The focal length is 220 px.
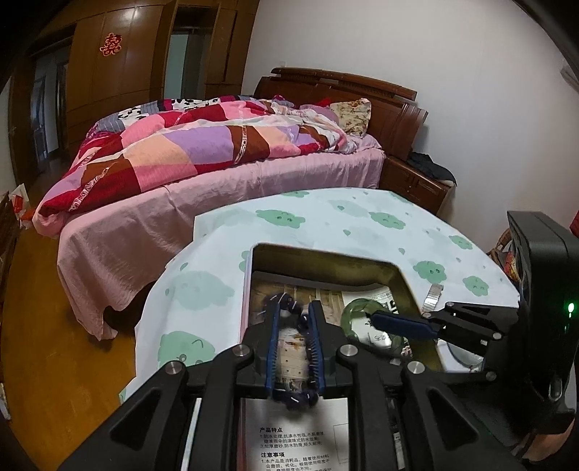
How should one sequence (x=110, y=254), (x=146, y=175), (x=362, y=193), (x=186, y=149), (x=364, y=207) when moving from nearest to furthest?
1. (x=364, y=207)
2. (x=362, y=193)
3. (x=110, y=254)
4. (x=146, y=175)
5. (x=186, y=149)

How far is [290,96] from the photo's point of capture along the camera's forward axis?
1903 mm

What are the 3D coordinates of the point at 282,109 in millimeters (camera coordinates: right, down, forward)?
(-66, -1011, 1372)

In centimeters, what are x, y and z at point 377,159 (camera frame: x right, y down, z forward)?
(59.5, -62.4, 137.3)

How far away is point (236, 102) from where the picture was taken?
1.003m

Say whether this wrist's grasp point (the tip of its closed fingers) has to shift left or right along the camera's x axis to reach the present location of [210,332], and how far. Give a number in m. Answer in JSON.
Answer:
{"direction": "left", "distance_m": 0.063}

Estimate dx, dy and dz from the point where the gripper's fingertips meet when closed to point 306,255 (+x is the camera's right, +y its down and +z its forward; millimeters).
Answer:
(13, -30, 67)

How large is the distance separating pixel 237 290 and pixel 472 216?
6.402 ft

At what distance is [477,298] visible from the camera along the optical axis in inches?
9.70

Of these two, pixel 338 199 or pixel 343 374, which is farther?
pixel 338 199

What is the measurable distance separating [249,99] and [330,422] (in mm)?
2397

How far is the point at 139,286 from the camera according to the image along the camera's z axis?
610 mm

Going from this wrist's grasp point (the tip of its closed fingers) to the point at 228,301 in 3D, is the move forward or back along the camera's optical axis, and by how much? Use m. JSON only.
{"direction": "forward", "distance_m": 0.052}

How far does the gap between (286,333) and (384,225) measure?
9.89 inches

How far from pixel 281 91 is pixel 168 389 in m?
2.606

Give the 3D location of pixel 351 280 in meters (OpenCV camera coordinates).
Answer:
(0.061, 0.031, 0.221)

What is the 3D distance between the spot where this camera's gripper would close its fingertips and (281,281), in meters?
0.078

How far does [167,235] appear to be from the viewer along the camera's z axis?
617 mm

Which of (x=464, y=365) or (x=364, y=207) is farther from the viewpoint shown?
(x=364, y=207)

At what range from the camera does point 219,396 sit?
5.3 cm

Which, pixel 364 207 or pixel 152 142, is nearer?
pixel 364 207

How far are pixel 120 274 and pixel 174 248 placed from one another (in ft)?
0.671

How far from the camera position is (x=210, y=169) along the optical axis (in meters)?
0.690

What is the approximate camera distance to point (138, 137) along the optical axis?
0.630m

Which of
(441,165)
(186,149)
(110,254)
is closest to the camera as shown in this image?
(110,254)

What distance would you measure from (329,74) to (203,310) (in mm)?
2297

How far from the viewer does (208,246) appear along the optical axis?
0.230m
